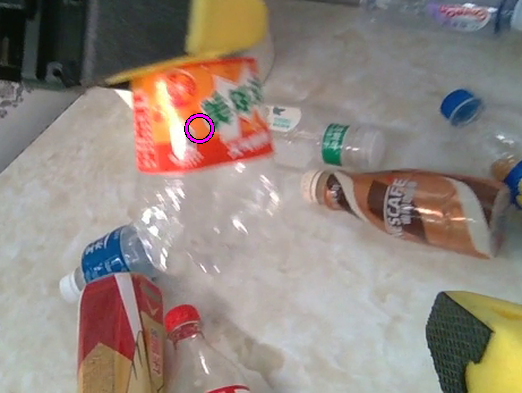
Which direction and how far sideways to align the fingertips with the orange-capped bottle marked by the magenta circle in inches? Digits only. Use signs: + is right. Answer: -0.2
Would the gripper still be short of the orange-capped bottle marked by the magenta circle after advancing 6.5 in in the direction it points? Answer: No.
